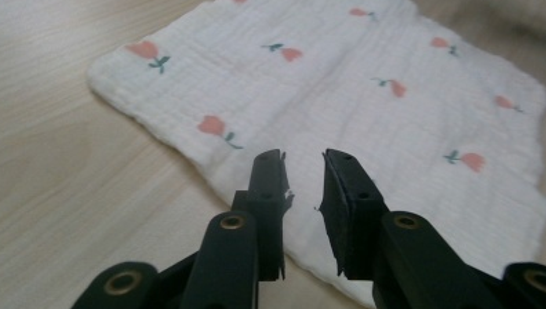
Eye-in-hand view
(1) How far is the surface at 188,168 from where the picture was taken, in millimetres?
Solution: 155 millimetres
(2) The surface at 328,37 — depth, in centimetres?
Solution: 24.5 centimetres
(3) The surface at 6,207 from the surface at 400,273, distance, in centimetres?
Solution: 15.5 centimetres
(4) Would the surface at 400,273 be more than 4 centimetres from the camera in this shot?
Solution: yes
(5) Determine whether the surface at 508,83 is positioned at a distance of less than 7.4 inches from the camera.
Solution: no
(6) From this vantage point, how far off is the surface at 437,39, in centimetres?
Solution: 28.4 centimetres
